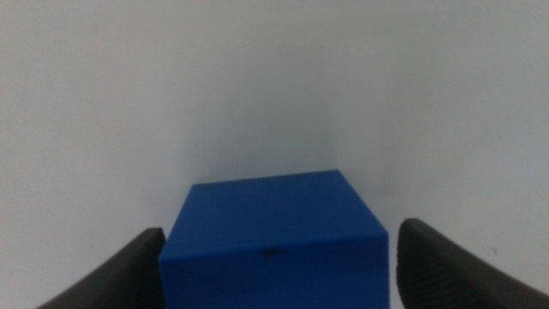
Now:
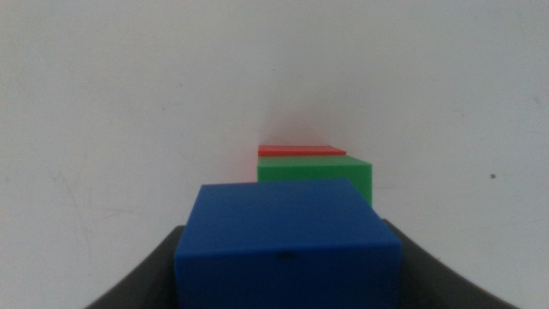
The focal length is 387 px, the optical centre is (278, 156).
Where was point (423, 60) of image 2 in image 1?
out of view
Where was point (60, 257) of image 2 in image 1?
out of view
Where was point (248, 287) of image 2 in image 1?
moved
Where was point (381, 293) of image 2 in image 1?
on the gripper
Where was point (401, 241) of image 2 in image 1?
on the gripper
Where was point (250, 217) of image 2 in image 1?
on the gripper
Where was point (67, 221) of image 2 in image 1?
out of view
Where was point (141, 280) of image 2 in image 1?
on the gripper
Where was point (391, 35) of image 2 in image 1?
out of view
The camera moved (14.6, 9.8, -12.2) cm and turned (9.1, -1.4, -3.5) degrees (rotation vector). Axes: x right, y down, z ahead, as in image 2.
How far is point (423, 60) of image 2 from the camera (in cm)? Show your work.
Same point in image 1: out of view, so can't triangulate
Depth ≈ 26.4 cm
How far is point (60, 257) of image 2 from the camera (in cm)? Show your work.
Same point in image 1: out of view, so can't triangulate
Depth ≈ 26.2 cm
